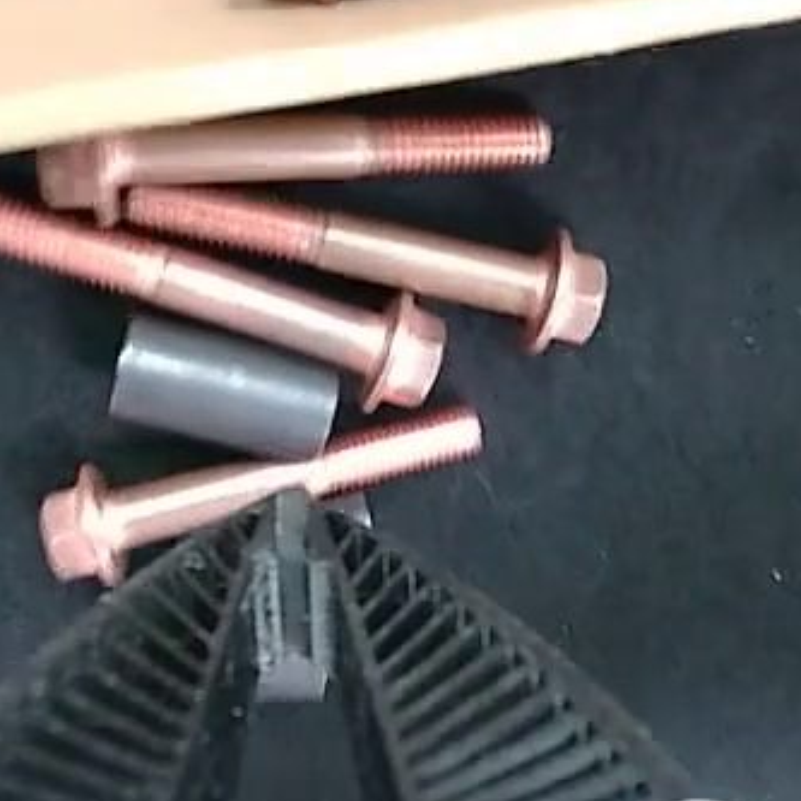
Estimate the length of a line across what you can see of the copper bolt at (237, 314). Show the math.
Physical size ≈ 6.2 cm
Edges: (27, 264), (439, 363)
Size in pixels = sqrt((439 - 27)^2 + (363 - 264)^2) = 424 px
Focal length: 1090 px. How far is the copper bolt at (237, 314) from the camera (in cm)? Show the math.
Distance from the camera = focal length * physical size / size in pixels = 1090 * 6.2 / 424 = 15.9 cm
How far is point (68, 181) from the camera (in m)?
0.150
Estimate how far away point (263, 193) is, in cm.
16.0
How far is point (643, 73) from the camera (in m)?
0.152
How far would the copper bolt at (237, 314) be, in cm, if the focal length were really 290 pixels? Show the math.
Distance from the camera = focal length * physical size / size in pixels = 290 * 6.2 / 424 = 4.2 cm
